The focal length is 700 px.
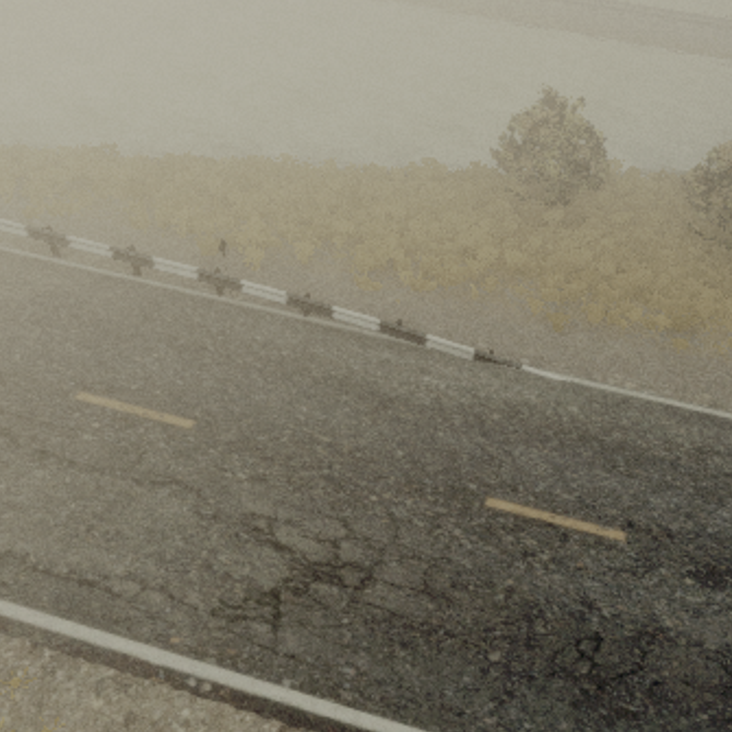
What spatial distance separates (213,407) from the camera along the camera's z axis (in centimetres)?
1301

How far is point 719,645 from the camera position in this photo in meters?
8.91

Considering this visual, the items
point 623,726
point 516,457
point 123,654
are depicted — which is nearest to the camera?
point 623,726

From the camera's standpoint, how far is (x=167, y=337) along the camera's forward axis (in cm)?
1466

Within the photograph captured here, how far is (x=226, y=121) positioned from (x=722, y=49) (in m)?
24.9

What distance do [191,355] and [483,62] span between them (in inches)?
931

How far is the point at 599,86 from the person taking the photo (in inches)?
1147

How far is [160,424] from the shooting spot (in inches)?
501

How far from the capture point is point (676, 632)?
9112 millimetres

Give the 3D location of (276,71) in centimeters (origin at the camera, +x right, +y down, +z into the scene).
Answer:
(-342, -1215, 2972)

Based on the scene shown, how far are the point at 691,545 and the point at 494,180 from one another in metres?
13.1

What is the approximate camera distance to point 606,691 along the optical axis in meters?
8.65

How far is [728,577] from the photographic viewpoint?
9.66m

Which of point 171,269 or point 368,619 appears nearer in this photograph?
point 368,619

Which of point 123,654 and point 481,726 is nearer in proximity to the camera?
point 481,726

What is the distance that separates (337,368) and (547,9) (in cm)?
3122

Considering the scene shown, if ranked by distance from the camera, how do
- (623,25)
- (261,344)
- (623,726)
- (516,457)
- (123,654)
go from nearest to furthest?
(623,726) < (123,654) < (516,457) < (261,344) < (623,25)

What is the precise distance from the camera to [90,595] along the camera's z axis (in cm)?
1038

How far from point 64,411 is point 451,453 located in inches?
260

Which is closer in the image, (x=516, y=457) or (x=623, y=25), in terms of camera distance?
(x=516, y=457)

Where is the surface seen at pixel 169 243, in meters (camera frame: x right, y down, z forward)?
(-4.51, -2.97, 17.96)

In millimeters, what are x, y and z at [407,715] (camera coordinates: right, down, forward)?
(574, 4294, 8742)

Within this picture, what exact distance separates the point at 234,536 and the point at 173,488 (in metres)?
1.42
